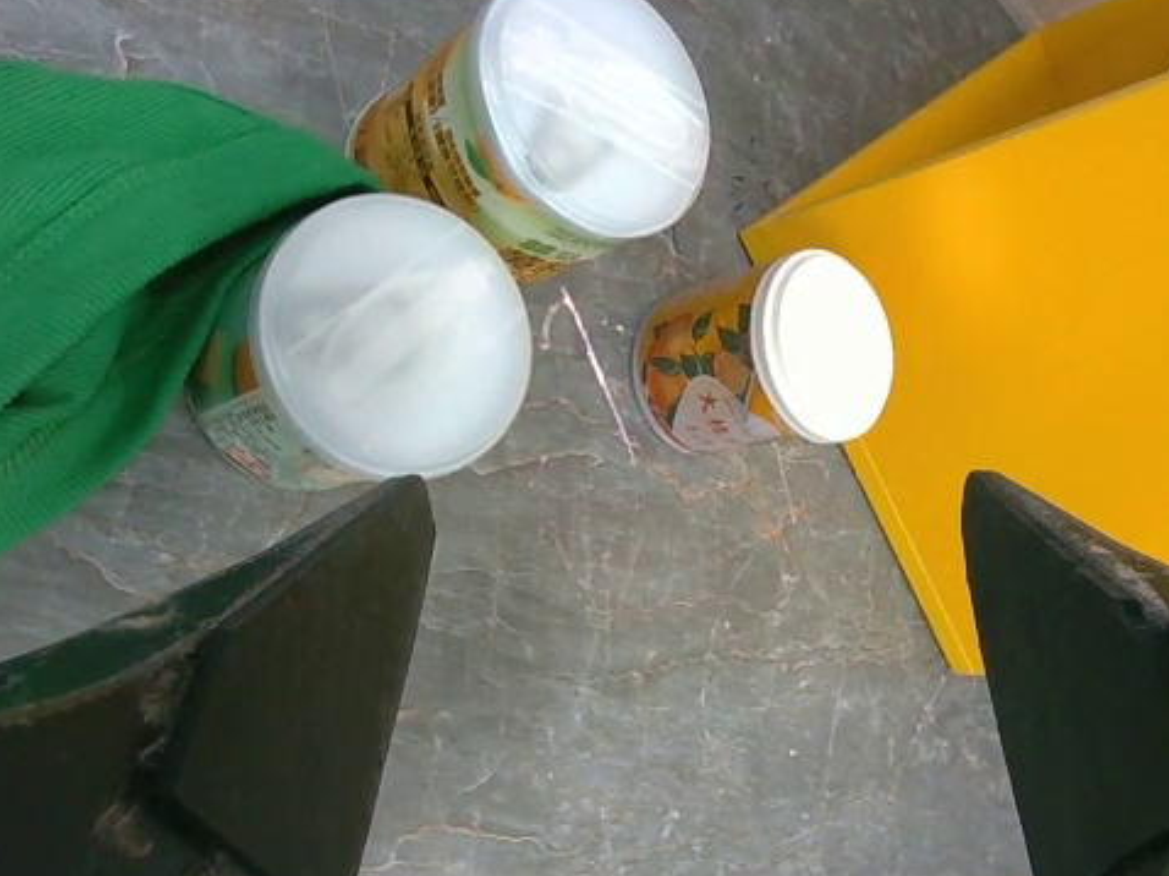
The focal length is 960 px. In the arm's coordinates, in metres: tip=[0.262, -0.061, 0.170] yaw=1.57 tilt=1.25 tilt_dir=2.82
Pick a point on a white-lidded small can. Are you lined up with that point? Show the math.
White-lidded small can: at (553, 123)
Where the gripper would land if lowered vertically: (294, 546)
Offset right in the image ≈ 0.021 m
Offset up in the image ≈ 0.101 m
Image right, in the arm's axes = (cos(yaw), sin(yaw)) = (cos(1.57), sin(1.57)) = (0.001, 1.000)
Image up, in the arm's axes = (-sin(yaw), cos(yaw)) = (-1.000, 0.001)
Move = offset right × image right + offset up × image up = 0.021 × (0.001, 1.000) + 0.101 × (-1.000, 0.001) = (-0.101, 0.021) m
Target = tip + move = (0.262, -0.061) + (-0.101, 0.021) = (0.161, -0.040) m
Length of the move = √((-0.101)² + 0.021²) = 0.103 m
Lined up (within 0.02 m)? 0.103 ≥ 0.02, so no
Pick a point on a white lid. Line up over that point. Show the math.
White lid: at (390, 324)
Where the gripper would land if lowered vertically: (294, 546)
Offset right in the image ≈ -0.009 m, ignoring height (the point only appears right of the landing spot because of the viewpoint)
Offset up in the image ≈ 0.047 m
Image right, in the arm's axes = (cos(yaw), sin(yaw)) = (cos(1.57), sin(1.57)) = (0.001, 1.000)
Image up, in the arm's axes = (-sin(yaw), cos(yaw)) = (-1.000, 0.001)
Move = offset right × image right + offset up × image up = -0.009 × (0.001, 1.000) + 0.047 × (-1.000, 0.001) = (-0.047, -0.009) m
Target = tip + move = (0.262, -0.061) + (-0.047, -0.009) = (0.215, -0.070) m
Length of the move = √((-0.047)² + (-0.009)²) = 0.048 m
Lined up already (within 0.02 m)? 0.048 ≥ 0.02, so no
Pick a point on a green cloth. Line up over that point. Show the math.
Green cloth: at (91, 214)
Where the gripper would land if lowered vertically: (294, 546)
Offset right in the image ≈ -0.067 m
Offset up in the image ≈ 0.065 m
Image right, in the arm's axes = (cos(yaw), sin(yaw)) = (cos(1.57), sin(1.57)) = (0.001, 1.000)
Image up, in the arm's axes = (-sin(yaw), cos(yaw)) = (-1.000, 0.001)
Move = offset right × image right + offset up × image up = -0.067 × (0.001, 1.000) + 0.065 × (-1.000, 0.001) = (-0.065, -0.067) m
Target = tip + move = (0.262, -0.061) + (-0.065, -0.067) = (0.197, -0.128) m
Length of the move = √((-0.065)² + (-0.067)²) = 0.093 m
Lined up already (within 0.02 m)? 0.093 ≥ 0.02, so no
